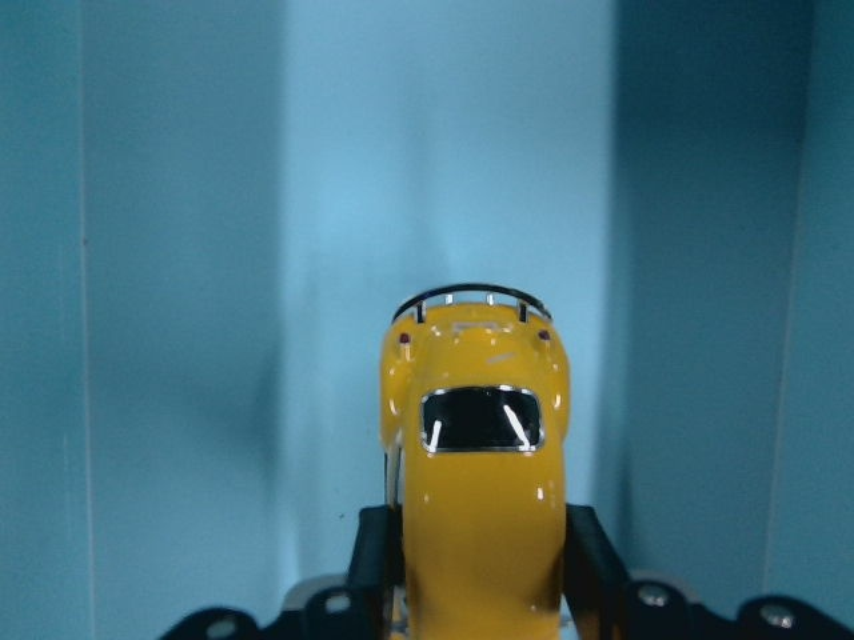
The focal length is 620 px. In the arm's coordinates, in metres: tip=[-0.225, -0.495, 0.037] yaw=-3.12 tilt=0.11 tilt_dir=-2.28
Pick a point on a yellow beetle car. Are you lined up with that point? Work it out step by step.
Yellow beetle car: pixel (475, 366)
Going straight down, the gripper lands at: (475, 543)
Offset right in the image: about -0.002 m
Offset up in the image: about 0.048 m
Image right, in the arm's axes = (cos(yaw), sin(yaw)) = (cos(-3.12), sin(-3.12)) = (-1.000, -0.022)
Image up, in the arm's axes = (-sin(yaw), cos(yaw)) = (0.022, -1.000)
Move = offset right * image right + offset up * image up = -0.002 * (-1.000, -0.022) + 0.048 * (0.022, -1.000) = (0.003, -0.048) m
New position = tip + move = (-0.225, -0.495) + (0.003, -0.048) = (-0.222, -0.543) m
Length of the move = sqrt(0.003^2 + (-0.048)^2) = 0.048 m
Lined up (within 0.02 m)? 0.048 >= 0.02, so no
